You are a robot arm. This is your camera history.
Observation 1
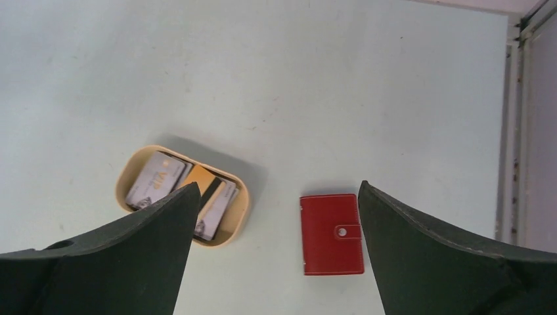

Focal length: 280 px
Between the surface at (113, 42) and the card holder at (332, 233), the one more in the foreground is the card holder at (332, 233).
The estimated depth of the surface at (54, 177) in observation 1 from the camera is 45.1 centimeters.
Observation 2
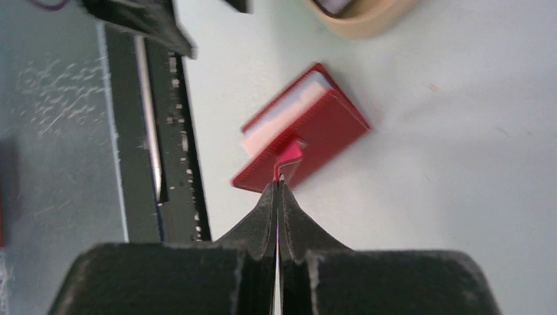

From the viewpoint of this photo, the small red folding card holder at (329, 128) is 21.9 centimeters away.
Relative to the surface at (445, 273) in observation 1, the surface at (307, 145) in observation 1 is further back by 36.7 centimeters.
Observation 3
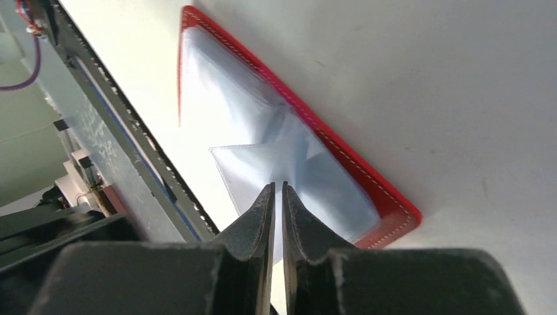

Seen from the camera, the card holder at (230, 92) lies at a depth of 14.2 centimeters.
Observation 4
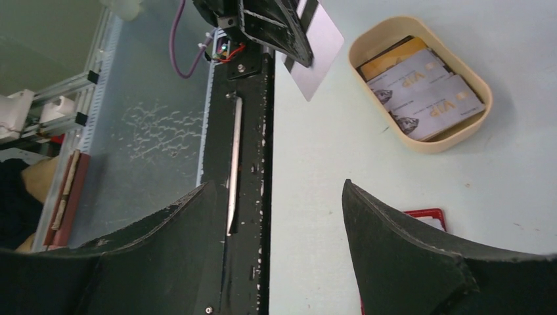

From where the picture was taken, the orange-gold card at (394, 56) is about 38.6 centimeters away.
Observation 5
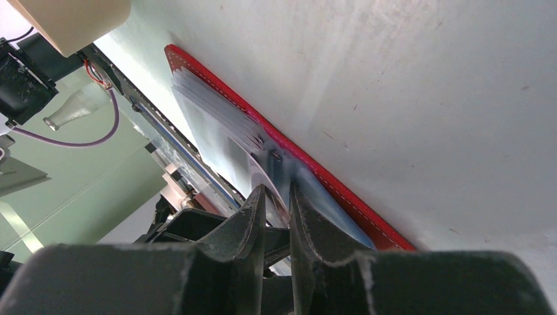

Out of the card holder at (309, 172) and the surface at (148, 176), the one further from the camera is the surface at (148, 176).
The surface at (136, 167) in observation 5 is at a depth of 180.0 centimeters.
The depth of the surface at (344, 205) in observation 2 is 25.6 centimeters.
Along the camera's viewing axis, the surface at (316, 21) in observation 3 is 10.8 centimeters out.
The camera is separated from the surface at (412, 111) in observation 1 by 44.4 centimeters.
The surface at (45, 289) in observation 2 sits 45.2 centimeters from the camera.
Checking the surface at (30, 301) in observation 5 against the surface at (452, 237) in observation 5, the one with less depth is the surface at (30, 301) in observation 5.
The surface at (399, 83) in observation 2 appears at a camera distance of 23.9 centimeters.
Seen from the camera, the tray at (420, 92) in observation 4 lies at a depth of 34.6 centimeters.
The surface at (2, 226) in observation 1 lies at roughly 43.2 centimeters from the camera.
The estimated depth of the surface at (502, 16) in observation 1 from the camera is 48.6 centimeters.
